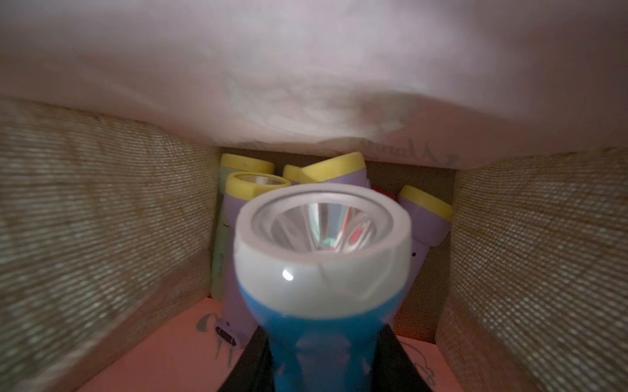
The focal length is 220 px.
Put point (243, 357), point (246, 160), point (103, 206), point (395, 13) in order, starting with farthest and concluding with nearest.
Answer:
point (246, 160) > point (103, 206) > point (243, 357) > point (395, 13)

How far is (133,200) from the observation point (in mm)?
107

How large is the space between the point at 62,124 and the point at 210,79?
2.56 inches

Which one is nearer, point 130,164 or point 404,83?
point 404,83

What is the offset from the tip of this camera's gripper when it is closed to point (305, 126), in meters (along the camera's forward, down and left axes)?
(0.018, -0.083, 0.007)

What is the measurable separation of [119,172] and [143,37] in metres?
0.075

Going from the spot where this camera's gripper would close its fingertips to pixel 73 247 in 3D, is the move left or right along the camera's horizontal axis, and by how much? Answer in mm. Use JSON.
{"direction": "left", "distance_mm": 93}

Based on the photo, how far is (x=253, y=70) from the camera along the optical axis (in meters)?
0.063

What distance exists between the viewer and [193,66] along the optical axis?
6.2 centimetres

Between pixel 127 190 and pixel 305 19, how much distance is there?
0.111 m

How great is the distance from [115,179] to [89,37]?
6.7cm

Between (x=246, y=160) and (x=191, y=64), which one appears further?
(x=246, y=160)

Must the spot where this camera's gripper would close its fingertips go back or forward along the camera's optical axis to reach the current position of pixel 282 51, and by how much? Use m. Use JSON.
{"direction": "back", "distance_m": 0.041}

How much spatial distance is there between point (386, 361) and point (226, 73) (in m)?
0.094

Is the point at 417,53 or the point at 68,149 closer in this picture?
the point at 417,53

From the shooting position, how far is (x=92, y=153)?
0.297 ft

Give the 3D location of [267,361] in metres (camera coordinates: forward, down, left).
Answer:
(0.073, 0.052, 0.017)

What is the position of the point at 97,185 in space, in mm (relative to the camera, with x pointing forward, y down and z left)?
(91, -3, 92)

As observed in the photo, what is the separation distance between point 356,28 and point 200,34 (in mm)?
35

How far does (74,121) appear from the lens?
0.287 ft

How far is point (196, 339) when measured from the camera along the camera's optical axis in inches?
6.18

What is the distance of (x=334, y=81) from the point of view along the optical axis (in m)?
0.066

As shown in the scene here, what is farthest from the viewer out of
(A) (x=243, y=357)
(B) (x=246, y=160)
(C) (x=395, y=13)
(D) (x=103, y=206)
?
(B) (x=246, y=160)

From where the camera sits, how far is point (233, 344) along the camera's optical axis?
15.5cm

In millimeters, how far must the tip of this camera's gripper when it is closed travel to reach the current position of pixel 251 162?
109

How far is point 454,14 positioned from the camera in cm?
4.1

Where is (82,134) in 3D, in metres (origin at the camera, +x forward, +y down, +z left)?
(0.089, -0.022, 0.095)
